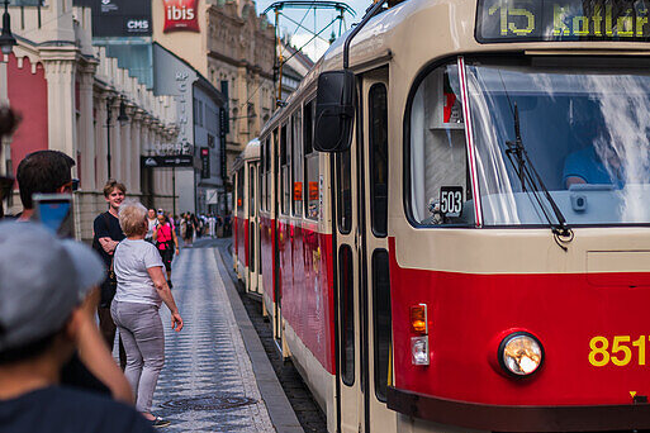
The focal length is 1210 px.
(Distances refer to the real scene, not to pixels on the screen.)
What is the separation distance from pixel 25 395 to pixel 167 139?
238 feet

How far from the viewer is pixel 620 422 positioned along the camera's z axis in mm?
5330

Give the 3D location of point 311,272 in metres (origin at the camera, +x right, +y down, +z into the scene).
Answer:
(-0.10, 0.42, 9.01)

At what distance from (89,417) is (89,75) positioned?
151 feet

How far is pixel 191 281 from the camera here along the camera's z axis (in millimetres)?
28572

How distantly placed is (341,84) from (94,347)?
4243 millimetres

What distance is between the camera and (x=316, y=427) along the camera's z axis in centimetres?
963

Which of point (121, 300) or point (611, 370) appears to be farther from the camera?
point (121, 300)

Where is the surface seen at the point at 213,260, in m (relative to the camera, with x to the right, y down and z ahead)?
(-3.78, 1.48, 41.69)

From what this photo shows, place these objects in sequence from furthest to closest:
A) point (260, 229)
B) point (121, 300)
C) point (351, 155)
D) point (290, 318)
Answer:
point (260, 229)
point (290, 318)
point (121, 300)
point (351, 155)

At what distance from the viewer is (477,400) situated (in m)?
5.49

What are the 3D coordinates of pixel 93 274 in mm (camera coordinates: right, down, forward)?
(-447, 111, 2379)

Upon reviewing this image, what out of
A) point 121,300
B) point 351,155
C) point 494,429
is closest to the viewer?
point 494,429

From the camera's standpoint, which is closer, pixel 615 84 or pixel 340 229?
pixel 615 84

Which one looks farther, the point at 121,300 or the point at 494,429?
the point at 121,300

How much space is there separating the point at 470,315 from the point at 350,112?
1530mm

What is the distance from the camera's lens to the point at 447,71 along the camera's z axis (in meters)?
5.89

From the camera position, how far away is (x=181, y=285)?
27.2 m

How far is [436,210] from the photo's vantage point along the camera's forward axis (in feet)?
19.3

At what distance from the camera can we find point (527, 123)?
571 cm

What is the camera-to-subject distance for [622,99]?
5.79 m

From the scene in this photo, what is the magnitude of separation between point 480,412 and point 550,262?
740 millimetres

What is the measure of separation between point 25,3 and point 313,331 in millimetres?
74144
